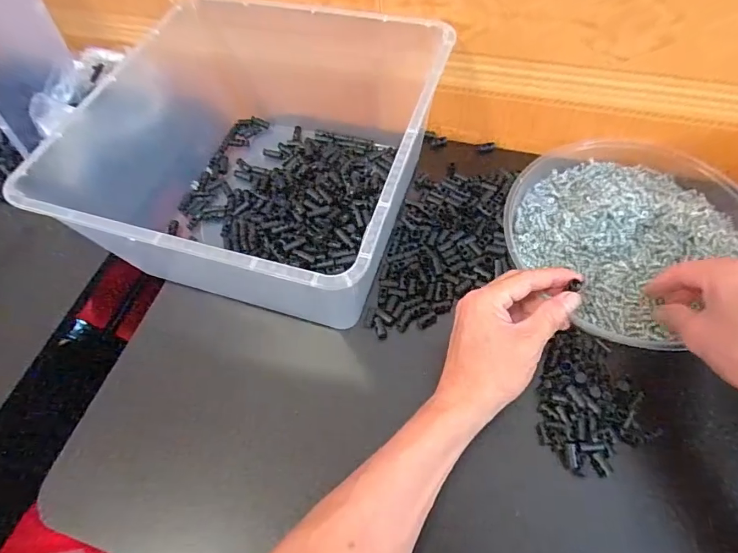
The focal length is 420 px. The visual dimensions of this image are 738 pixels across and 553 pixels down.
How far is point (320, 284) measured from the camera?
268mm

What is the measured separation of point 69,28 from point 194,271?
0.395m

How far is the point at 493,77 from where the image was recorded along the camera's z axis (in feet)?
1.450

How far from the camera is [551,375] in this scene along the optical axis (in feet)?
1.191

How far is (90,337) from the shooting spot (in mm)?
576

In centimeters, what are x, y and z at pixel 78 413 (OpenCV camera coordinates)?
(-39.4, 18.6, 57.5)

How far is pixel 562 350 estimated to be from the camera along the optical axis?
0.374 meters

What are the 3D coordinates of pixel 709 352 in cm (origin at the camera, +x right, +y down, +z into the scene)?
(23.8, 5.3, 29.5)

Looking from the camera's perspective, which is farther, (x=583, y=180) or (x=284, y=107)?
(x=284, y=107)

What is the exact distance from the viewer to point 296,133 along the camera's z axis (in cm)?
53.7

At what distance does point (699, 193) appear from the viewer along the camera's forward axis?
17.11 inches

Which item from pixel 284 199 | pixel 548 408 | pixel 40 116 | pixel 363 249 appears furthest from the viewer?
pixel 40 116

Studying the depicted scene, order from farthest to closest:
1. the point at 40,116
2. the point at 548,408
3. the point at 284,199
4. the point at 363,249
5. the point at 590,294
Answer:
the point at 40,116 → the point at 284,199 → the point at 590,294 → the point at 548,408 → the point at 363,249

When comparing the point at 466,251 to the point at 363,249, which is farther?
the point at 466,251

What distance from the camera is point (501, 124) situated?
1.592 ft

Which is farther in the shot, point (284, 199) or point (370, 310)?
point (284, 199)

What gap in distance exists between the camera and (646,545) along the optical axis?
417 mm

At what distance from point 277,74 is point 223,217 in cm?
19.0

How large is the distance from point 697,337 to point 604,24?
271 mm

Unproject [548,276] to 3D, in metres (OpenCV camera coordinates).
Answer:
(0.140, 0.000, 0.329)

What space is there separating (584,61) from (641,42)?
1.77 inches

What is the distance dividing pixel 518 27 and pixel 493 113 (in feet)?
0.309

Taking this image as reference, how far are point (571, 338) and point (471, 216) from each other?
158 mm
